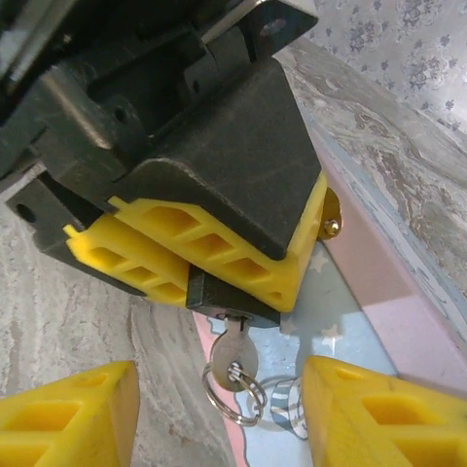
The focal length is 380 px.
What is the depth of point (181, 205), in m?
0.07
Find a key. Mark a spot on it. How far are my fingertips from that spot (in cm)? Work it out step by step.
Where the fingertips would meet: pixel (221, 377), depth: about 9.3 cm
Key: pixel (233, 352), depth: about 10.9 cm
Forward = object depth - fingertip depth = 10.9 - 9.3 = 1.6 cm
Right of the fingertips: about 0.4 cm
Down from the fingertips: about -0.1 cm
Distance = sqrt(forward^2 + right^2 + down^2) = sqrt(1.6^2 + 0.4^2 + (-0.1)^2) = 1.7 cm
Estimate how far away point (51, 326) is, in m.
0.20
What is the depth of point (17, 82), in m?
0.07
